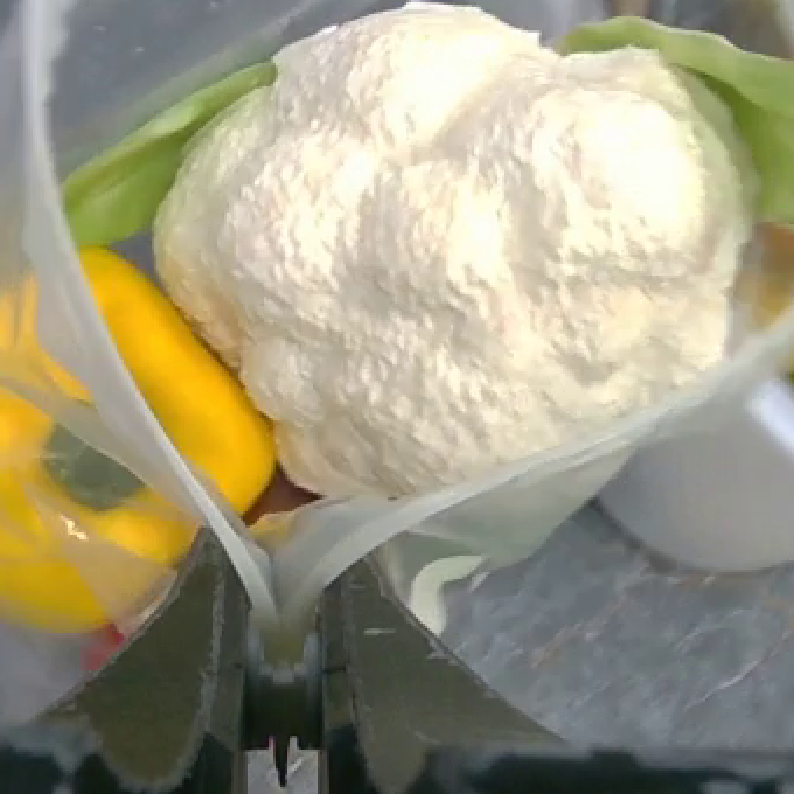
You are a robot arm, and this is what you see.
Q: Were the photo printed and hung upside down on a wall, which of the yellow pepper at (40, 531) or the cauliflower at (454, 223) would be seen nearer the ceiling?
A: the yellow pepper
Q: After rotating the image a quarter turn to the right, would the yellow pepper at (40, 531) sit below or above the cauliflower at (454, 223)?
A: above
